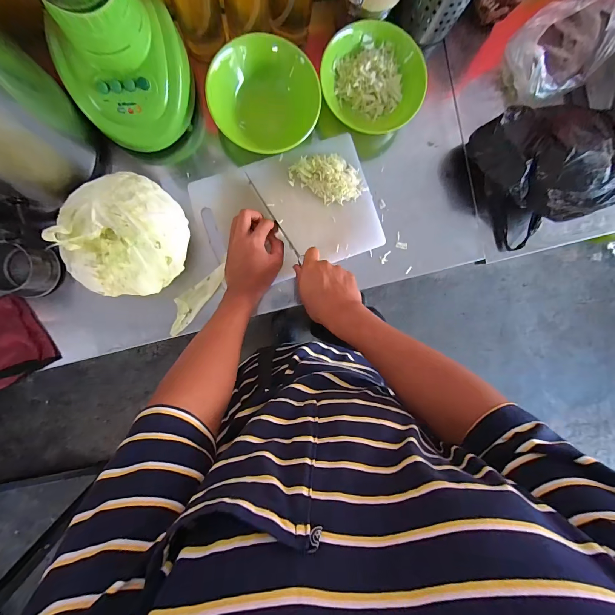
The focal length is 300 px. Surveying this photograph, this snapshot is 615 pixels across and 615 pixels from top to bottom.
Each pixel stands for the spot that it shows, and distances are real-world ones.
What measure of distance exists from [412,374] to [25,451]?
1.591 metres

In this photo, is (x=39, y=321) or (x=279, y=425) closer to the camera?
(x=279, y=425)

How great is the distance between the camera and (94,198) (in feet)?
1.324

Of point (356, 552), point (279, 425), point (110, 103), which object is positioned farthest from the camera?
point (110, 103)

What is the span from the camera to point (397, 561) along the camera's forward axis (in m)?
0.180

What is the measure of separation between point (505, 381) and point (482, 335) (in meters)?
0.276

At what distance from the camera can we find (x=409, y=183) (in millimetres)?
558

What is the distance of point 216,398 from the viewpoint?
0.361 m

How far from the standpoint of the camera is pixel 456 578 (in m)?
0.168

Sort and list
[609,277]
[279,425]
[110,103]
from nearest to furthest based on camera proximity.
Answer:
[279,425] → [110,103] → [609,277]

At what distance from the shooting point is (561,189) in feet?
1.583

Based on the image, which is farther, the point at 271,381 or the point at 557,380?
the point at 557,380

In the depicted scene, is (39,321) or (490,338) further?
(490,338)

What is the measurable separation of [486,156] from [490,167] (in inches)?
0.80

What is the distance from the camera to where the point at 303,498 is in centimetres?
22.1

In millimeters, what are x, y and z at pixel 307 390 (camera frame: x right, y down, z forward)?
(0, 103, 375)

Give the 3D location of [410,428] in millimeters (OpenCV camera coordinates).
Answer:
(106, 123, 308)

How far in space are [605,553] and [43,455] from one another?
1.697 metres

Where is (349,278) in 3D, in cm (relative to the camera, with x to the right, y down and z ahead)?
(6.5, -4.5, 46.4)

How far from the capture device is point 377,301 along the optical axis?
134.3cm

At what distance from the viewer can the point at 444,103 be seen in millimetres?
548

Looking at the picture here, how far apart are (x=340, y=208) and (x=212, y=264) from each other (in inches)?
9.72

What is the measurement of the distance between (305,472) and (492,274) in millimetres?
1387
